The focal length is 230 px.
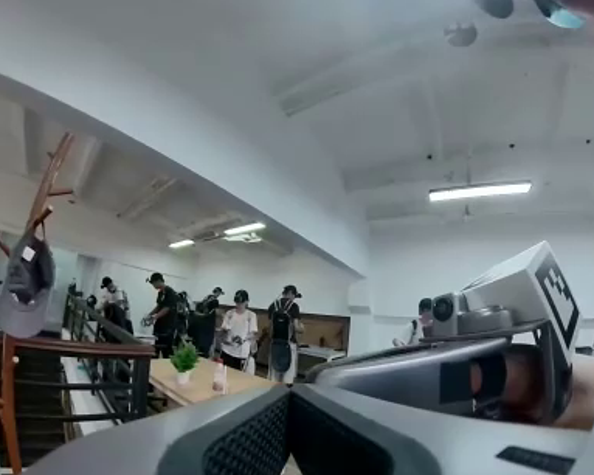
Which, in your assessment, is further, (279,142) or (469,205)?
(469,205)

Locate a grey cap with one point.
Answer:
(28, 287)

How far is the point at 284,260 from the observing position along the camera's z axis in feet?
16.914

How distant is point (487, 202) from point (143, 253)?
6.989 metres

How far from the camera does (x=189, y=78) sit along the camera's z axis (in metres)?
1.566

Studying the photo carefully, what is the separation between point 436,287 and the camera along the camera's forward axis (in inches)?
132.64

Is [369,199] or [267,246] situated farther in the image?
[267,246]

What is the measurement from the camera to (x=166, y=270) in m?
5.375

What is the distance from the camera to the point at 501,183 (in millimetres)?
2231

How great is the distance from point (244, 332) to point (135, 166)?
3.292m

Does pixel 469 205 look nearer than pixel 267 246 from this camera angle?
Yes

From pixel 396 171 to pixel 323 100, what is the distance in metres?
1.587

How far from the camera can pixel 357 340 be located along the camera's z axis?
12.495 ft

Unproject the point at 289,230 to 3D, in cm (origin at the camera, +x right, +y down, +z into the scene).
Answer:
(-7.7, -7.1, 233.4)

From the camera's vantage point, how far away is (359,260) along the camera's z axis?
12.206ft

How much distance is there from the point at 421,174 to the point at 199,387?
350.1cm

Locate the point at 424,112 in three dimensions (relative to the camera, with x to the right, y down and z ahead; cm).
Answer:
(138.5, -140.8, 231.3)

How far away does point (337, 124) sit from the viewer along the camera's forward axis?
8.784ft
